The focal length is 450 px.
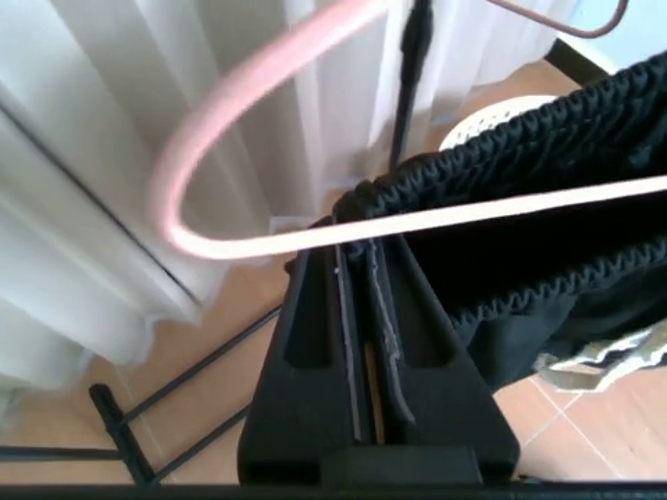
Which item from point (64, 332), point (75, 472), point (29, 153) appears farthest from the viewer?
point (75, 472)

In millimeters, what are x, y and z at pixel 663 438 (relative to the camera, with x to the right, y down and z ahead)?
(781, 447, 1097)

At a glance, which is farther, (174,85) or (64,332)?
(64,332)

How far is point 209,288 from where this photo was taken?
128.1 cm

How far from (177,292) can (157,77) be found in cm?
58.1

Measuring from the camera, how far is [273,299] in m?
1.308

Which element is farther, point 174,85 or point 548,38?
point 548,38

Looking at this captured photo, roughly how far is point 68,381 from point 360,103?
105.4 cm

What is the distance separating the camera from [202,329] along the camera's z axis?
1.277m

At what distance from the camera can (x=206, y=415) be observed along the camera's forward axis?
1170mm

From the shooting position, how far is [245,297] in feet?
4.324

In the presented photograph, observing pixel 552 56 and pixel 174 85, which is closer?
pixel 174 85

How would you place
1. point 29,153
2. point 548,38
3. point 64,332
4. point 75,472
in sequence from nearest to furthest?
point 29,153 → point 64,332 → point 75,472 → point 548,38

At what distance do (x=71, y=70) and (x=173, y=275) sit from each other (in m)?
0.541

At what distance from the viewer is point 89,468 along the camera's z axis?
1.124 meters

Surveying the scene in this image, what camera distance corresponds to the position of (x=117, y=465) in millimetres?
1125

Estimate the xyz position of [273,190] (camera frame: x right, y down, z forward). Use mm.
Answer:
(-171, -162, 1252)

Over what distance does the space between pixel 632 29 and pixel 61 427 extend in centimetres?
200.9

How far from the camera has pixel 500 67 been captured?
1.496 m

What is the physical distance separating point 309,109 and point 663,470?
116.1 cm

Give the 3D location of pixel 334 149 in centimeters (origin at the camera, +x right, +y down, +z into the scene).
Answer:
(-0.3, -28.2, 127.8)

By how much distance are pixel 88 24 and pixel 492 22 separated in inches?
40.55

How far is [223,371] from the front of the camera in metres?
1.220
